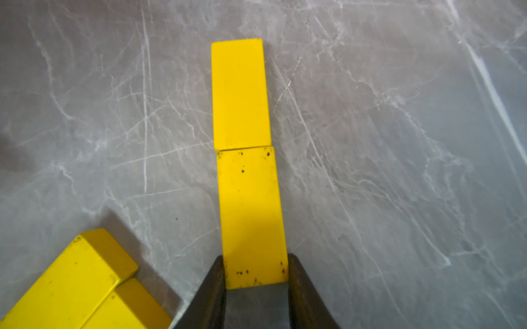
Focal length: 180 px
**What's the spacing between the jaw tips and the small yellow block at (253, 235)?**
1.8 cm

